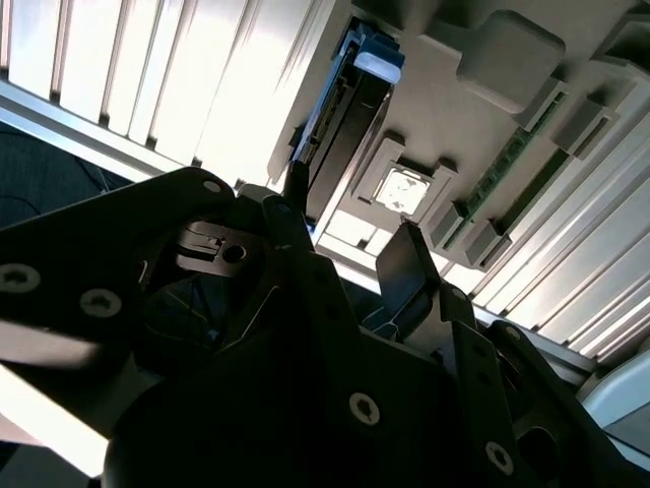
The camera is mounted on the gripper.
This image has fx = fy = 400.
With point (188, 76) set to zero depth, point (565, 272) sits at 2.5 inches.
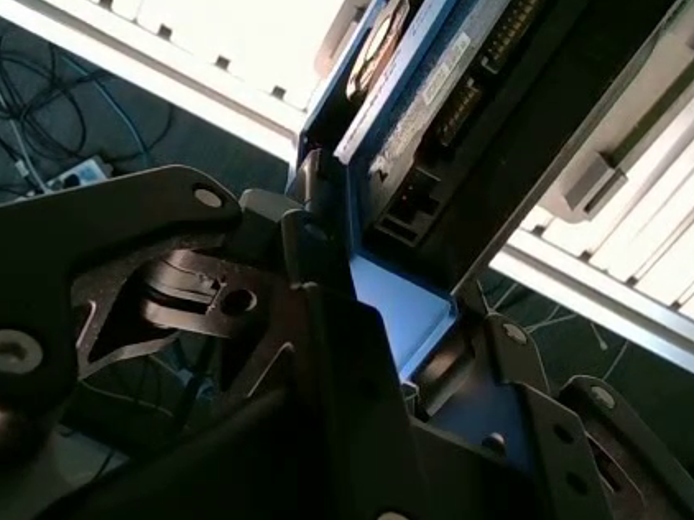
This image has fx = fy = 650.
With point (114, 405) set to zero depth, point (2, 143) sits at -12.2 inches.
